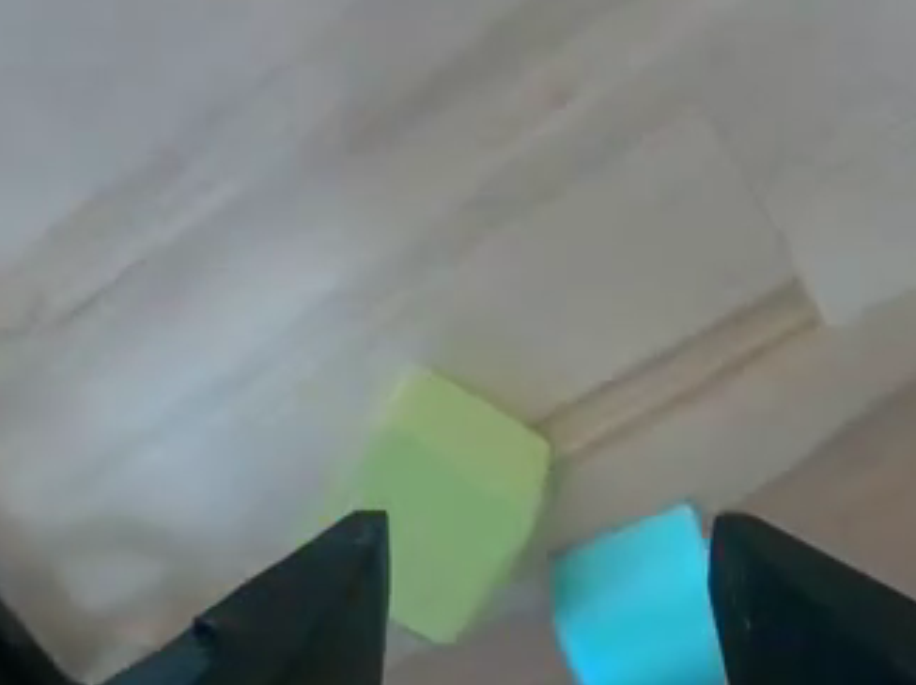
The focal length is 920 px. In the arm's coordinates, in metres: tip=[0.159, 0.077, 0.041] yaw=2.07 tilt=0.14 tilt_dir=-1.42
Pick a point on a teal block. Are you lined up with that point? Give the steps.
Teal block: pixel (632, 615)
Going straight down, the gripper lands at: (581, 418)
Error right in the picture ~ 0.010 m
Error up in the picture ~ -0.033 m
Picture right, in the arm's axes = (cos(yaw), sin(yaw)) = (cos(2.07), sin(2.07)) = (-0.479, 0.878)
Picture up, in the arm's axes = (-sin(yaw), cos(yaw)) = (-0.878, -0.479)
Move = error right * picture right + error up * picture up = 0.010 * (-0.479, 0.878) + (-0.033) * (-0.878, -0.479) = (0.024, 0.025) m
Goal = tip + move = (0.159, 0.077) + (0.024, 0.025) = (0.183, 0.102) m
Length of the move = sqrt(0.024**2 + 0.025**2) = 0.035 m
Lined up (within 0.02 m)? 0.035 >= 0.02, so no
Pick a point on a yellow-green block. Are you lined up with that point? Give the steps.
Yellow-green block: pixel (455, 503)
Going straight down, the gripper lands at: (581, 418)
Error right in the picture ~ -0.018 m
Error up in the picture ~ -0.005 m
Picture right, in the arm's axes = (cos(yaw), sin(yaw)) = (cos(2.07), sin(2.07)) = (-0.479, 0.878)
Picture up, in the arm's axes = (-sin(yaw), cos(yaw)) = (-0.878, -0.479)
Move = error right * picture right + error up * picture up = -0.018 * (-0.479, 0.878) + (-0.005) * (-0.878, -0.479) = (0.013, -0.013) m
Goal = tip + move = (0.159, 0.077) + (0.013, -0.013) = (0.172, 0.064) m
Length of the move = sqrt(0.013**2 + (-0.013)**2) = 0.018 m
Lined up (within 0.02 m)? 0.018 < 0.02, so yes
